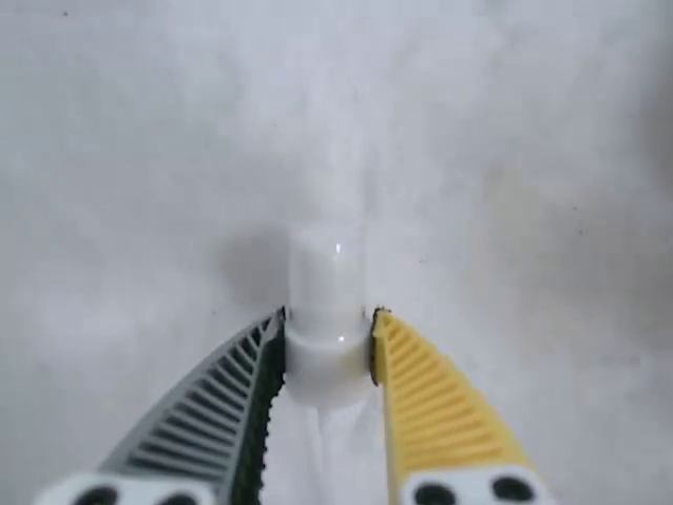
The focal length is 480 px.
How far is the surface at column 510, row 469 from where the picture was taken? Tell me briefly.
=> Around 79 millimeters.
Estimate how far from the lens the surface at column 57, row 79 is. Answer in a sentence.
=> The surface at column 57, row 79 sits about 136 millimeters away.
I need to know which of the surface at column 216, row 481 and the surface at column 79, row 304 is farther from the camera. Answer in a sentence.
=> I'd go with the surface at column 79, row 304.
Now find how far the surface at column 510, row 469 is from the surface at column 57, row 79. Tell me briefly.
=> Roughly 149 millimeters.
